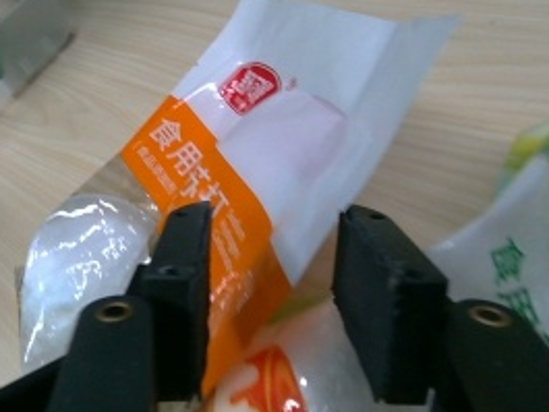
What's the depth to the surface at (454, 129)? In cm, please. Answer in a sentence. The surface at (454, 129) appears at a camera distance of 21 centimeters.
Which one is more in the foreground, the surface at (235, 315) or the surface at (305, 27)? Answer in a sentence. Comparing how far the surface at (235, 315) and the surface at (305, 27) are from the camera, the nearer is the surface at (235, 315).
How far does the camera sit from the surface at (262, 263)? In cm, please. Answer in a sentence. Relative to the camera, the surface at (262, 263) sits at a depth of 13 centimeters.
